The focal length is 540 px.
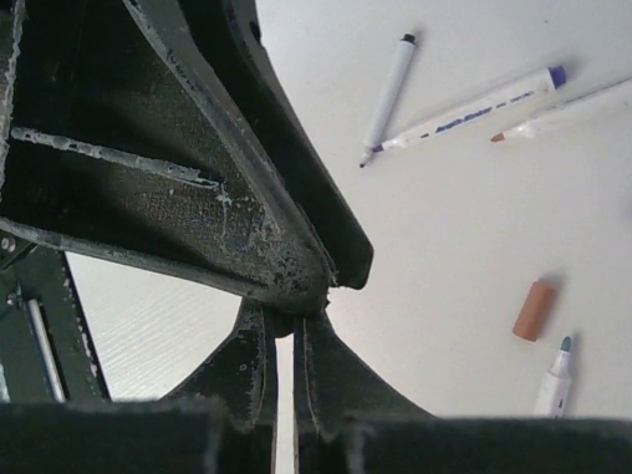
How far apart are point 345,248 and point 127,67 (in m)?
0.068

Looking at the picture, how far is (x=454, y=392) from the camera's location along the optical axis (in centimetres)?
30.7

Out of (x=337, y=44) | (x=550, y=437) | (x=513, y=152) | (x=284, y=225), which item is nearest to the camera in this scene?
(x=550, y=437)

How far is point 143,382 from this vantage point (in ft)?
1.374

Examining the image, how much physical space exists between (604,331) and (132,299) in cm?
33.3

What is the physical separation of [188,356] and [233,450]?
0.378 meters

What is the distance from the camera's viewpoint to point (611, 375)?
27.2cm

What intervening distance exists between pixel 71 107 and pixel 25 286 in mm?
434

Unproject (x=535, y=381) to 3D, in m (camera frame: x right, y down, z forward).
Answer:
(0.116, 0.076, 0.288)

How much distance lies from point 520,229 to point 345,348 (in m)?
0.225

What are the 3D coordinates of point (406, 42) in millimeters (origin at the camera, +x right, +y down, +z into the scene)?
(54, -118, 327)

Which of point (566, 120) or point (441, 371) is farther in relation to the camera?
point (441, 371)

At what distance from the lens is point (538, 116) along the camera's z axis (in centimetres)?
28.9

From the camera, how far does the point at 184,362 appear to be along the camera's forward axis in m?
0.400

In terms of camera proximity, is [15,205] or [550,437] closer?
[550,437]

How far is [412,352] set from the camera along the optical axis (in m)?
0.320

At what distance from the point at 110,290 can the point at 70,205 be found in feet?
1.105

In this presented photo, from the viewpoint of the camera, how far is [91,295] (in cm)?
45.4

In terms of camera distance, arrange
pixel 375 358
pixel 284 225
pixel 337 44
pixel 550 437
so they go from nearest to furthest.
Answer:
1. pixel 550 437
2. pixel 284 225
3. pixel 375 358
4. pixel 337 44

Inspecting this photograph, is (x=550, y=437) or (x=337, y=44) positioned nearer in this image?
(x=550, y=437)

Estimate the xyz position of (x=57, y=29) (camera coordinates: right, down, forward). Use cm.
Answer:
(-5.8, -4.7, 11.7)

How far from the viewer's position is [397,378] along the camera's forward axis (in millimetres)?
323

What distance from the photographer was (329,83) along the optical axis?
14.11 inches
